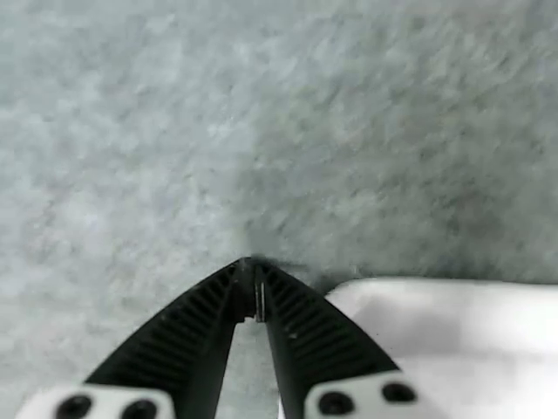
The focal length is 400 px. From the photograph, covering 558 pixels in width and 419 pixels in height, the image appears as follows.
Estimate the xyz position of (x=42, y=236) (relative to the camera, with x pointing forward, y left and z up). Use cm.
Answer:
(12.9, 7.3, -1.0)

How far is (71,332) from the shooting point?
5.56 inches

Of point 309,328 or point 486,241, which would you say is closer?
point 309,328

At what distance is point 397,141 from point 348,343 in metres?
0.06

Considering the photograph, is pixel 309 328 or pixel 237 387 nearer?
pixel 309 328

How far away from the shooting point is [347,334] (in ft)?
0.31

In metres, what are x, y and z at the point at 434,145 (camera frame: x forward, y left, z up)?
(0.119, -0.050, 0.018)

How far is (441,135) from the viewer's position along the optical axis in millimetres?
118

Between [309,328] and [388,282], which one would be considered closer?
[309,328]

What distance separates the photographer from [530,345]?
0.14 metres

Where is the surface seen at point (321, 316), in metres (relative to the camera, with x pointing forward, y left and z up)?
(0.102, -0.014, -0.028)

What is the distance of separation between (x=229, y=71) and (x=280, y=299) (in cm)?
6.5

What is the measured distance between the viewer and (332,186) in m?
0.12

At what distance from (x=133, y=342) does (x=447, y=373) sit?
0.361 feet

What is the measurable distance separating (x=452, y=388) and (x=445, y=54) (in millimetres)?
114

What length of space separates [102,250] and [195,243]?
0.100 ft

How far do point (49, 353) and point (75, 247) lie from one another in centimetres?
4.6

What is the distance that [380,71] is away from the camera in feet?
0.36

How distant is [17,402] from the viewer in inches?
6.05

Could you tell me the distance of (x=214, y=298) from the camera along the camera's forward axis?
111 millimetres

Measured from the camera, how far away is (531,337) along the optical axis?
0.439 feet
